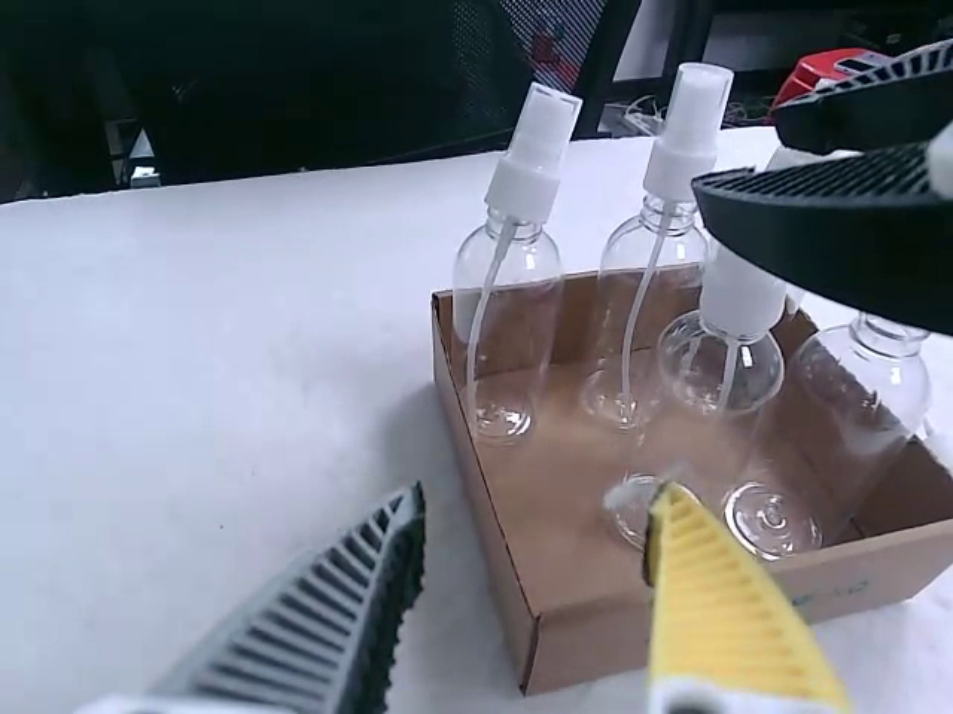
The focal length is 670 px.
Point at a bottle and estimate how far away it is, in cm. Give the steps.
Pixel: (508, 268)
Edges: (457, 256), (560, 266)
Apparent size = sqrt((560 - 457)^2 + (266 - 256)^2) = 103 px
Actual size: about 4.0 cm
Distance = focal length * actual size / apparent size = 670 * 4.0 / 103 = 26.0 cm
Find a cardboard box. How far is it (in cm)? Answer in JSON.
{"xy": [554, 635], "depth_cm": 20.4}
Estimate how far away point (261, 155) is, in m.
0.66
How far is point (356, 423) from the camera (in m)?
0.32
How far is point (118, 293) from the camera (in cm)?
39.1
